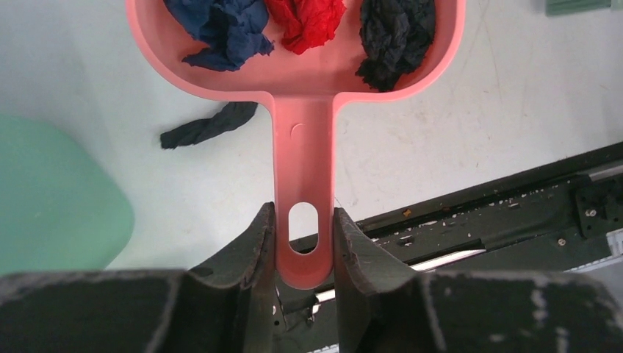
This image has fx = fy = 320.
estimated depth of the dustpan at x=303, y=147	13.2 cm
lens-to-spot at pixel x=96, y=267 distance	27.8 cm
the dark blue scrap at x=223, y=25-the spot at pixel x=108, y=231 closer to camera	The dark blue scrap at x=223, y=25
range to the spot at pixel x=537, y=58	41.1 cm
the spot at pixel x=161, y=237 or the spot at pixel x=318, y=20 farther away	The spot at pixel x=161, y=237
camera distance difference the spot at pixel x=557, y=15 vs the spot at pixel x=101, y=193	10.3 cm
